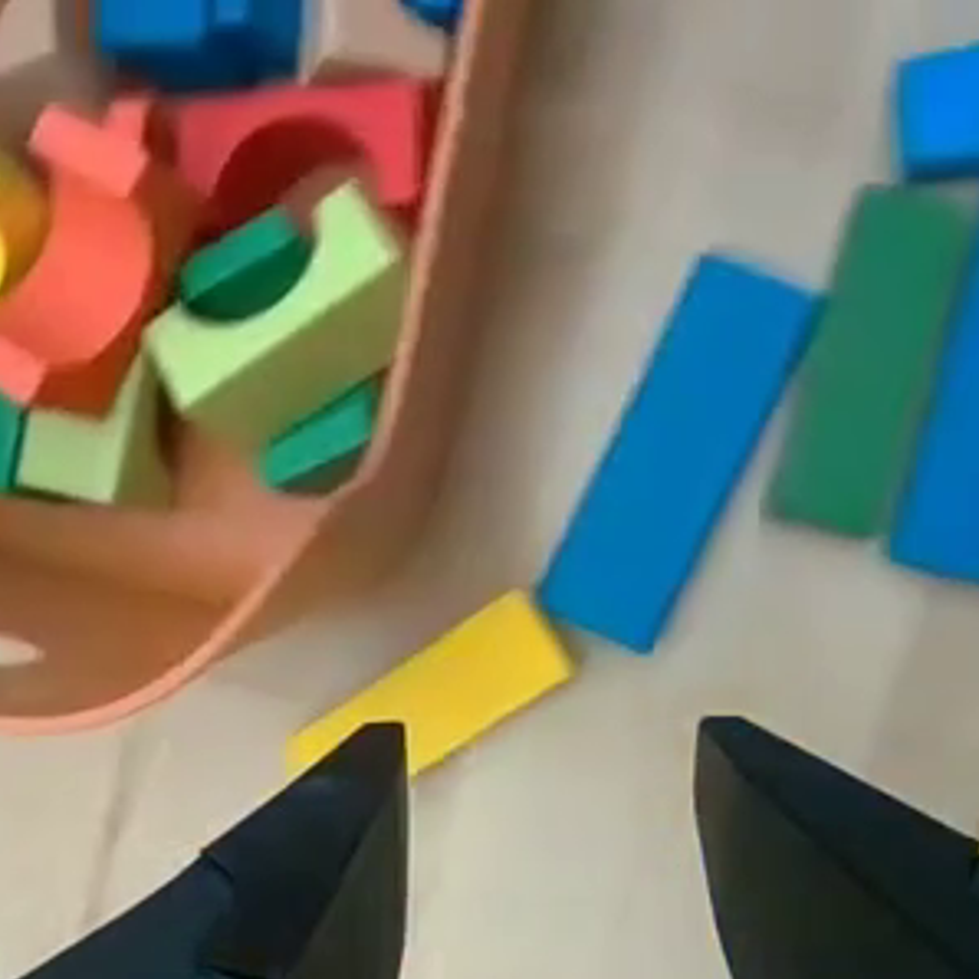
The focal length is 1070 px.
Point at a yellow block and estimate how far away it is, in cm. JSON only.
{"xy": [428, 688], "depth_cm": 26.2}
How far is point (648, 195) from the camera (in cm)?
26.1
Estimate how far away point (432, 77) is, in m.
0.25
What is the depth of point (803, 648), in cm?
25.2
